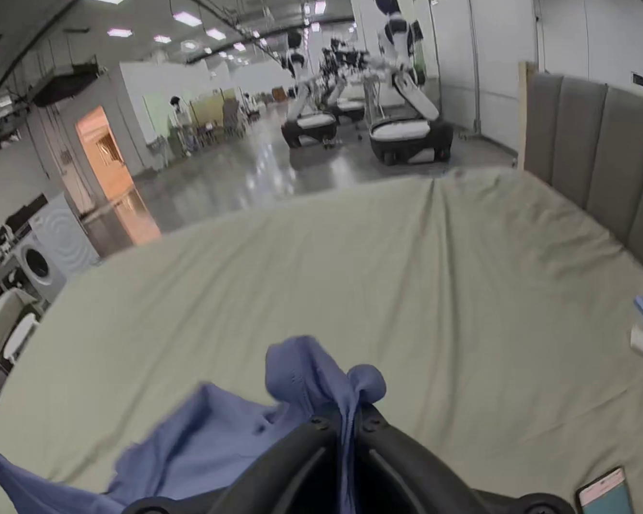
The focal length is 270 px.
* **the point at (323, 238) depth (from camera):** 0.635 m
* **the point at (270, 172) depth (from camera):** 2.984 m
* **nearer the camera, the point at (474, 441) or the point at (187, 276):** the point at (474, 441)
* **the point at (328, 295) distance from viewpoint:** 0.476 m
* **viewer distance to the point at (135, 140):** 5.620 m
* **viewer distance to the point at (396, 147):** 2.135 m
